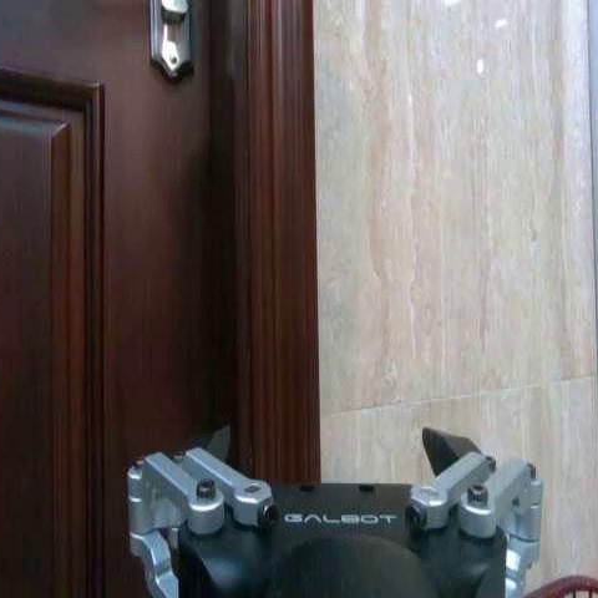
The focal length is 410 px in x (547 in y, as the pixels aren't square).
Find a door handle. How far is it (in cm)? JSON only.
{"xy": [165, 52], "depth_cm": 46.3}
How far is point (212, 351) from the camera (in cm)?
46.8
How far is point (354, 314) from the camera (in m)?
0.45
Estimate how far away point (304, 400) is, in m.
0.40
